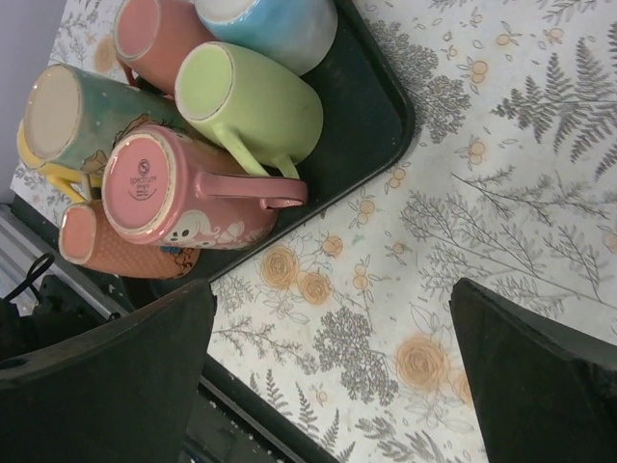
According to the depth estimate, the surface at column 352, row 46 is 35.2 centimetres from the camera.
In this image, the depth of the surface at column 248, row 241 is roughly 36.5 centimetres.
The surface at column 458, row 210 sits 30.1 centimetres from the camera.
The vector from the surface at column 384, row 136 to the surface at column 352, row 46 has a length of 8.6 centimetres.
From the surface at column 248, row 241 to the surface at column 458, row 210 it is 17.6 centimetres.
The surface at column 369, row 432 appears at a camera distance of 32.5 centimetres.
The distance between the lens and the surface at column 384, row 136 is 33.2 centimetres.
